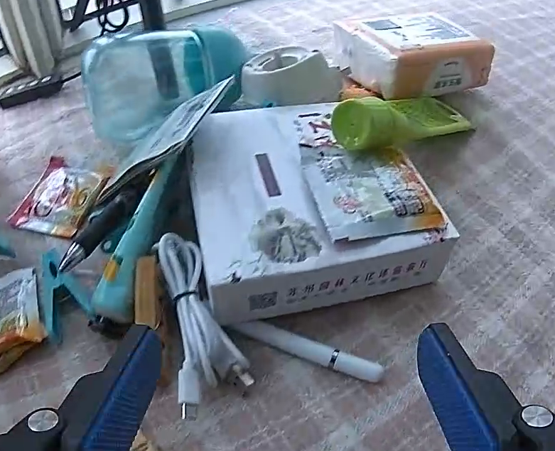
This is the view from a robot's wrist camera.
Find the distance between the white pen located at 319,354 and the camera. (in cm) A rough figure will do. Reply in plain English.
The white pen located at 319,354 has a depth from the camera of 19 cm.

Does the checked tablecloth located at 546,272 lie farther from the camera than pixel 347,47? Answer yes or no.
No

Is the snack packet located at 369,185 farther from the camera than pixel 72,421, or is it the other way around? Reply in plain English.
Out of the snack packet located at 369,185 and pixel 72,421, the one further from the camera is the snack packet located at 369,185.

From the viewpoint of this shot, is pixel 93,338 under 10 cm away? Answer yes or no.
No

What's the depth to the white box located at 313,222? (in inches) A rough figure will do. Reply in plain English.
Relative to the camera, the white box located at 313,222 sits at a depth of 8 in.

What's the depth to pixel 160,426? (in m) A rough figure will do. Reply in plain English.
The distance between the lens and pixel 160,426 is 0.18 m.

